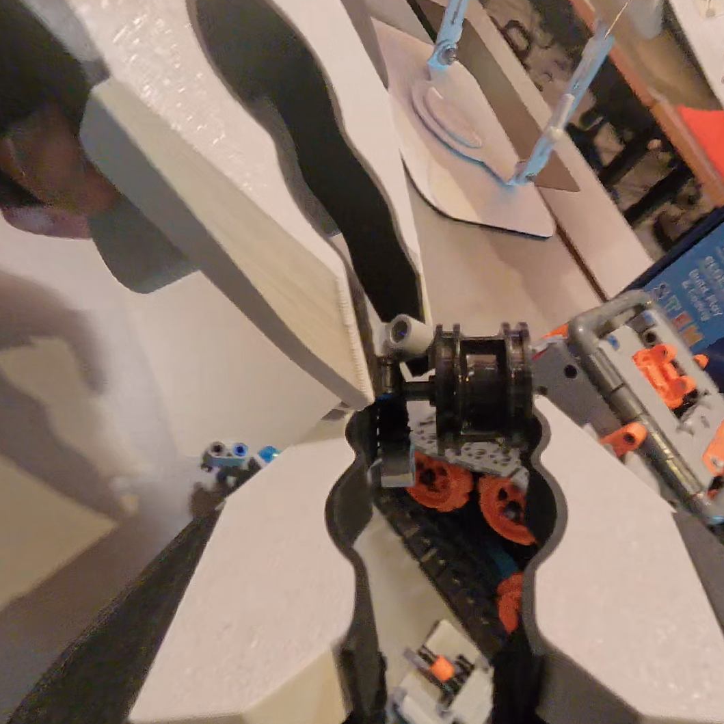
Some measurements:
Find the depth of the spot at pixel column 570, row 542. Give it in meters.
It's roughly 0.079 m from the lens.
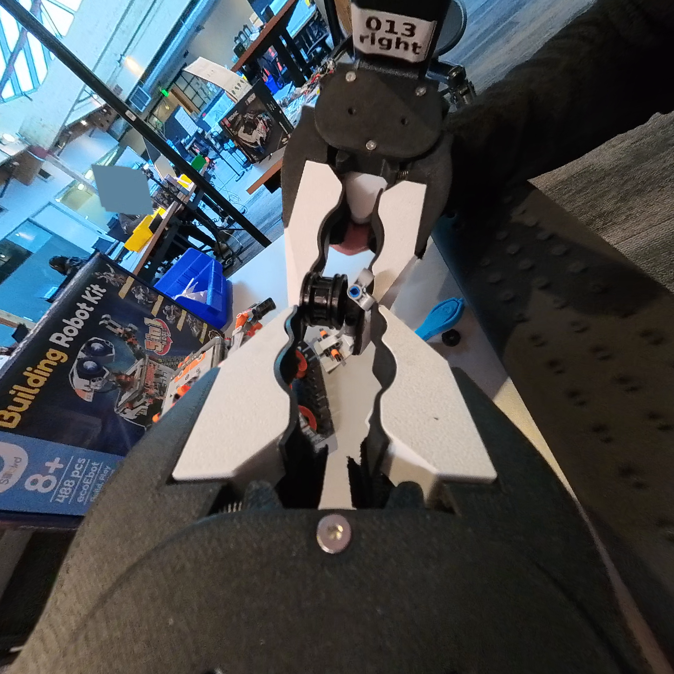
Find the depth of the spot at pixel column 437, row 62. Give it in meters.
It's roughly 0.434 m from the lens.
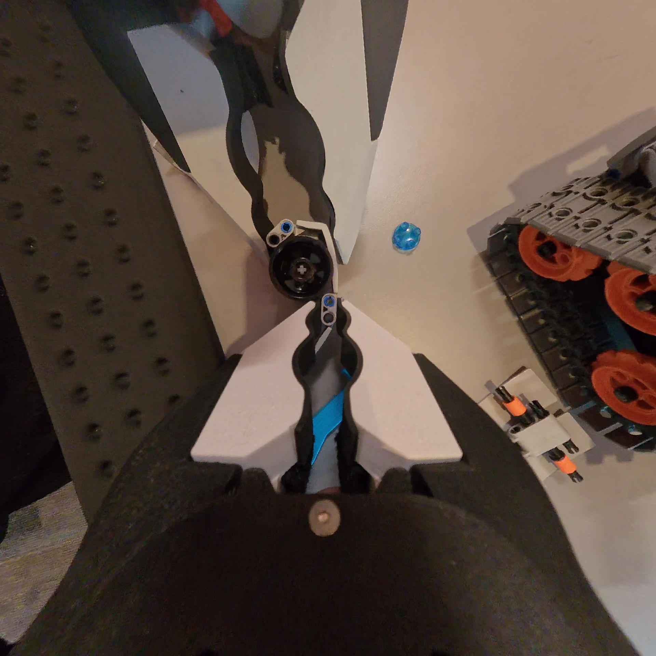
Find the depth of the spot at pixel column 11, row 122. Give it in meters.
It's roughly 0.151 m from the lens.
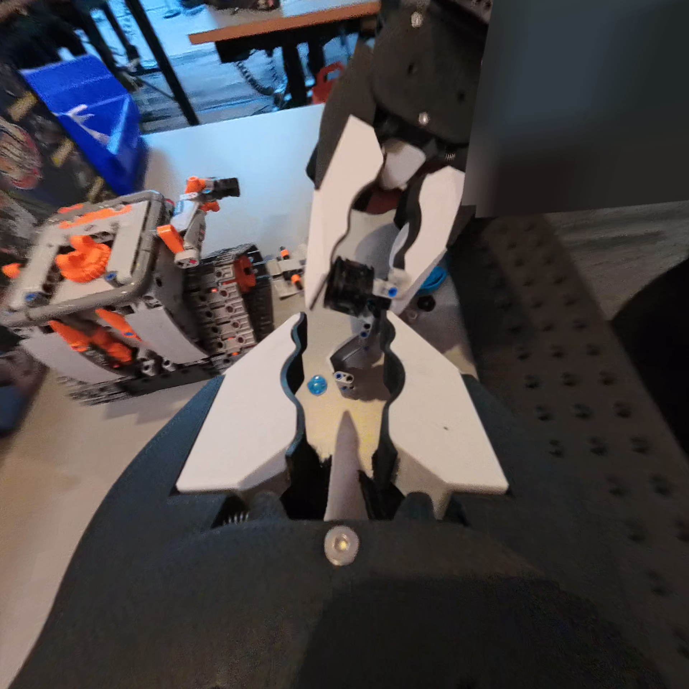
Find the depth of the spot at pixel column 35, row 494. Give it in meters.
It's roughly 0.226 m from the lens.
